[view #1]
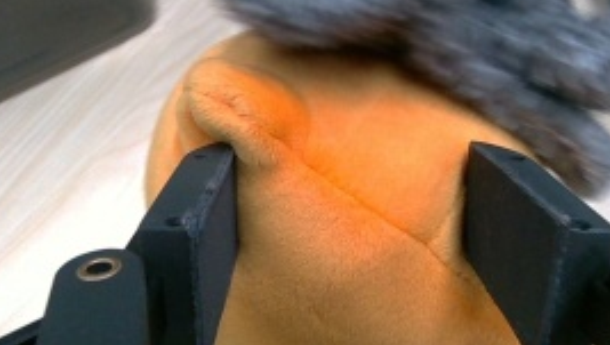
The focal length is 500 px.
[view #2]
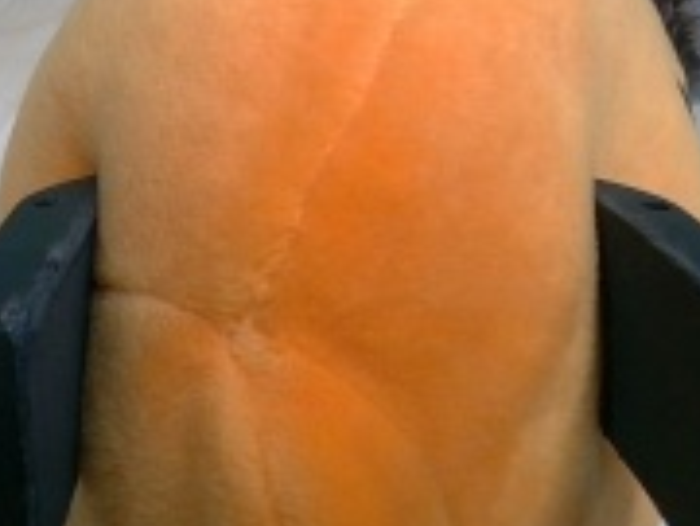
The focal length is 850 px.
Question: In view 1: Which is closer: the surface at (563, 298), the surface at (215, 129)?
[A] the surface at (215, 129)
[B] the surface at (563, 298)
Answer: [B]

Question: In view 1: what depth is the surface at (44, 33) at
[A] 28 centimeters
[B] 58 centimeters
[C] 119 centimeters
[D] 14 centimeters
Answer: [A]

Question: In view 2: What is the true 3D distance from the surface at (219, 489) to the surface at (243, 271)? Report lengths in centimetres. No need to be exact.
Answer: 2 centimeters.

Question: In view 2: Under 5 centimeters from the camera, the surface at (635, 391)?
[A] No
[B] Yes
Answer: [A]

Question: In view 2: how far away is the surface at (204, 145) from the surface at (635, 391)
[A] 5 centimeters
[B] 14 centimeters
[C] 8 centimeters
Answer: [A]

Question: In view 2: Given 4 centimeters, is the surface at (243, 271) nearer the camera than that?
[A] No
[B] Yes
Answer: [A]

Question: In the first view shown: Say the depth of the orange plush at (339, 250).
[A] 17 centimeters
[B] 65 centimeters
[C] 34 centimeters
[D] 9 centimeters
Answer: [D]

